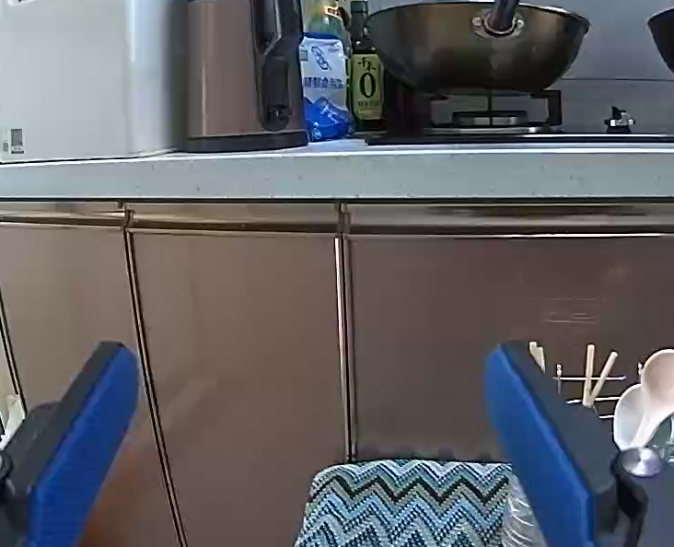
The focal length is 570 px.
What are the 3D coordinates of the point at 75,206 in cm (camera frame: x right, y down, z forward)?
(-32.1, -7.5, 63.9)

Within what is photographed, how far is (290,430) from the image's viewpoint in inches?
25.52

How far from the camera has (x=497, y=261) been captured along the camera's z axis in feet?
1.733

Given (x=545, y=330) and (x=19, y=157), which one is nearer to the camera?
(x=545, y=330)

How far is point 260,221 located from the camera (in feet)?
1.899

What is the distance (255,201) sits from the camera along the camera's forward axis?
0.573 meters

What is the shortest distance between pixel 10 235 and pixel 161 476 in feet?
1.289

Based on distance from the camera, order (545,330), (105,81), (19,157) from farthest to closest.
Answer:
(19,157), (105,81), (545,330)

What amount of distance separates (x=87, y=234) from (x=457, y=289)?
436 mm

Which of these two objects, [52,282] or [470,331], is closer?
[470,331]

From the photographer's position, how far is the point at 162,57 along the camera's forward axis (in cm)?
61.2

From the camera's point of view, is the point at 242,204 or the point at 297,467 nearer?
the point at 242,204

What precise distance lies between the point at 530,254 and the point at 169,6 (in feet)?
1.642

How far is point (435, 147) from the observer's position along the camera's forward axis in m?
0.557

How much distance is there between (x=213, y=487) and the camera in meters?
0.711

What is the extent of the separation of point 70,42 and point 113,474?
605 millimetres

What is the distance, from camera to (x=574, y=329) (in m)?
0.529

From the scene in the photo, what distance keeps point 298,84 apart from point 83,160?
272 millimetres

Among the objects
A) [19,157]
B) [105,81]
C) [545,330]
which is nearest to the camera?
[545,330]

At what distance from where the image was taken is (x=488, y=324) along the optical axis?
550mm

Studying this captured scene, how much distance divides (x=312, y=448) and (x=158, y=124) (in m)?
0.421

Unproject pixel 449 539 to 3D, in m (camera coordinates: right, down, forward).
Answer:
(0.105, 0.249, 0.480)

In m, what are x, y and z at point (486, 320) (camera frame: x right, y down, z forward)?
(0.148, 0.048, 0.549)
